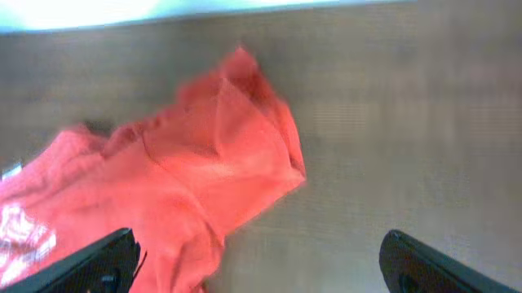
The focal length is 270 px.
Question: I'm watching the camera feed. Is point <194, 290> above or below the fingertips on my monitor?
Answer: Below.

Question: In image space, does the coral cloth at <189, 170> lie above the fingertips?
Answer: Yes.

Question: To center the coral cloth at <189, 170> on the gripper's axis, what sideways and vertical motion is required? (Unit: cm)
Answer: 6.5 cm left, 5.3 cm down.

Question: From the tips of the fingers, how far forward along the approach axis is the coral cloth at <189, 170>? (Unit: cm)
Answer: 14.3 cm forward.

